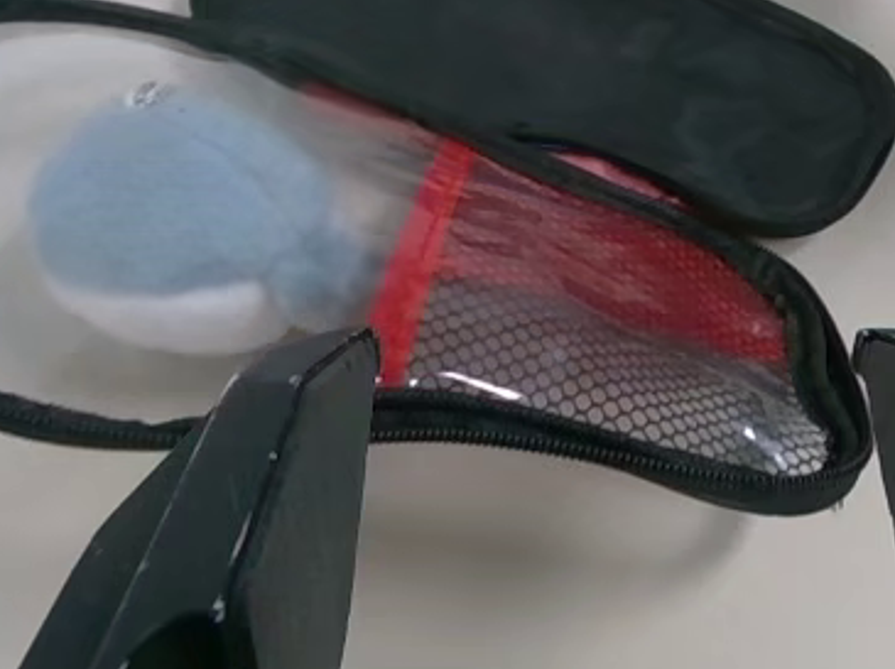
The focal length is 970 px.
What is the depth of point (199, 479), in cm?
6.8
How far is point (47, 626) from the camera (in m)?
0.06
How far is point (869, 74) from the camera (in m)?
0.33
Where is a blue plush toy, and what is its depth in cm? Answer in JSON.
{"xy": [175, 216], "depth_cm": 22.4}
